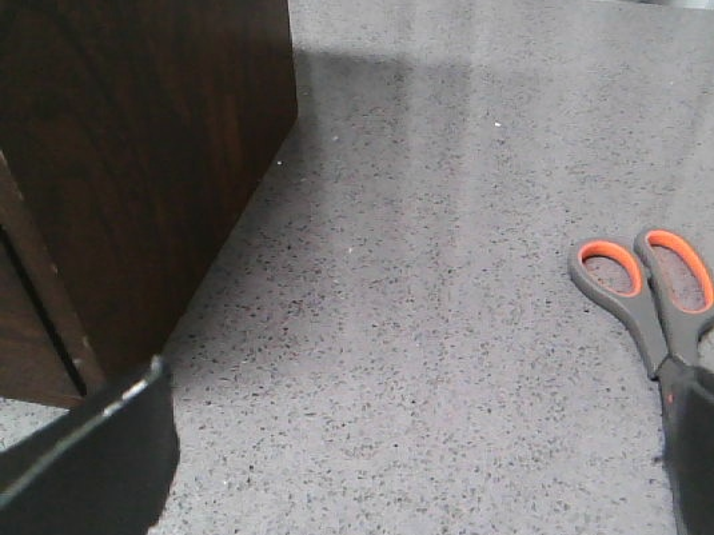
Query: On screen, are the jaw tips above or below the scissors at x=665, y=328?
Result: Below
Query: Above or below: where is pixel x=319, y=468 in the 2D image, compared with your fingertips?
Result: Below
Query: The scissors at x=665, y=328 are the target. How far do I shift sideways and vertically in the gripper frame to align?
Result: Right: 0.120 m, down: 0.092 m
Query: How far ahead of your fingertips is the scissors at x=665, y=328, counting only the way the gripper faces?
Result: 0.194 m
